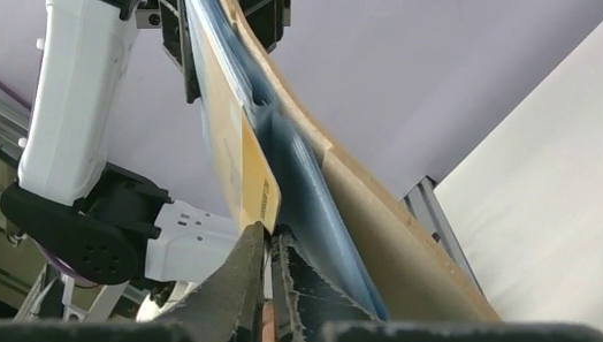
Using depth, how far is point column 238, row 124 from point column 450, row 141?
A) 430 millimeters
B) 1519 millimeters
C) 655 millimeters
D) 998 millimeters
C
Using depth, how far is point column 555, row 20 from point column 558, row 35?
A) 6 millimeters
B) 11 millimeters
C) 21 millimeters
C
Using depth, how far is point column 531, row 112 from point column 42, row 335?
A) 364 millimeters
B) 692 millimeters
B
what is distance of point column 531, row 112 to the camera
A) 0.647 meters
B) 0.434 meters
A
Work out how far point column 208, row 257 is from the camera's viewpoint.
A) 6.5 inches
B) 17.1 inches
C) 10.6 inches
B
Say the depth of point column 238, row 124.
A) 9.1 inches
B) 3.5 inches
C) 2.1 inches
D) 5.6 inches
D
